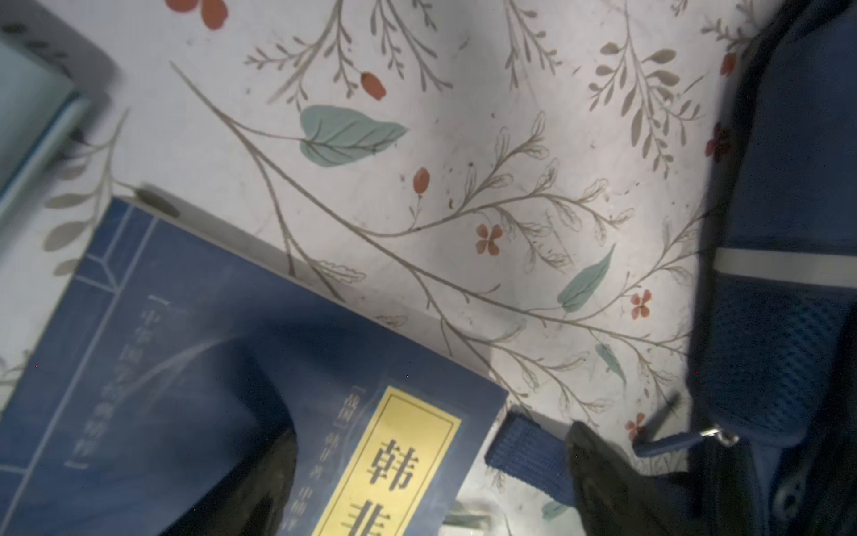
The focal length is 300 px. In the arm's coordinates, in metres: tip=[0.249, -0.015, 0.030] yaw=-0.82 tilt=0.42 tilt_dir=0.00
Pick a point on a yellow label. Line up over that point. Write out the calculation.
Yellow label: at (409, 434)
Spot straight below the gripper: (416, 418)
Gap right in the picture ≈ -0.003 m
Gap up in the picture ≈ -0.006 m
Picture right, in the arm's axes = (cos(yaw), sin(yaw)) = (cos(-0.82), sin(-0.82)) = (0.682, -0.731)
Picture up, in the arm's axes = (-sin(yaw), cos(yaw)) = (0.731, 0.682)
Move = gap right × picture right + gap up × picture up = -0.003 × (0.682, -0.731) + (-0.006) × (0.731, 0.682) = (-0.006, -0.002) m
Goal = tip + move = (0.249, -0.015) + (-0.006, -0.002) = (0.243, -0.017) m
Length of the move = √((-0.006)² + (-0.002)²) = 0.006 m
Lined up to begin with (within 0.02 m)? 0.006 < 0.02, so yes
